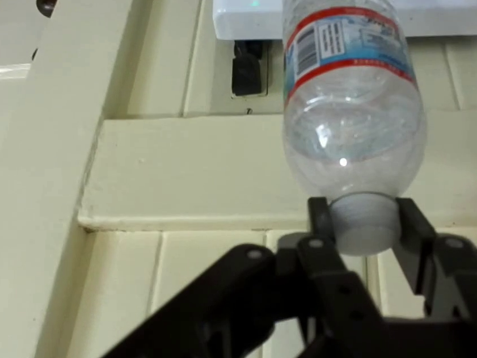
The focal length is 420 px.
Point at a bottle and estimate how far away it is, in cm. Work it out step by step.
Pixel: (354, 119)
Edges: (284, 115), (425, 115)
Size in pixels = 425 - 284 = 141 px
Physical size ~ 5.9 cm
Distance from the camera = focal length * physical size / size in pixels = 420 * 5.9 / 141 = 17.6 cm
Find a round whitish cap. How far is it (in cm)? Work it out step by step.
Pixel: (364, 212)
Edges: (361, 193), (369, 254)
Size in pixels = sqrt((369 - 361)**2 + (254 - 193)**2) = 62 px
Physical size ~ 2.4 cm
Distance from the camera = focal length * physical size / size in pixels = 420 * 2.4 / 62 = 16.3 cm
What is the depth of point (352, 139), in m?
0.166
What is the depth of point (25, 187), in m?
0.340
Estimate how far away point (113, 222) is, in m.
0.324
